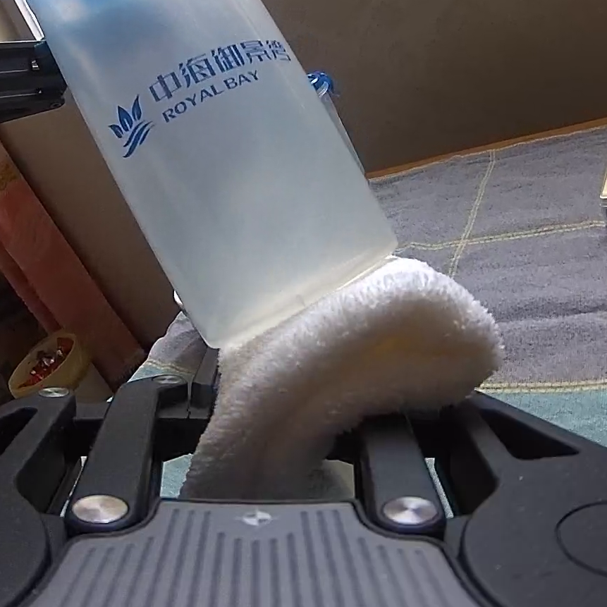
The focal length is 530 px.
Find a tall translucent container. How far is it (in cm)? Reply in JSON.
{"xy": [240, 182], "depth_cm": 13.3}
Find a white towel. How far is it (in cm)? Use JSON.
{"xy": [401, 338], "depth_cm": 8.0}
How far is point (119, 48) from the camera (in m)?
0.136
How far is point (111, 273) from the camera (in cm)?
145.0
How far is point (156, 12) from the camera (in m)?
0.134
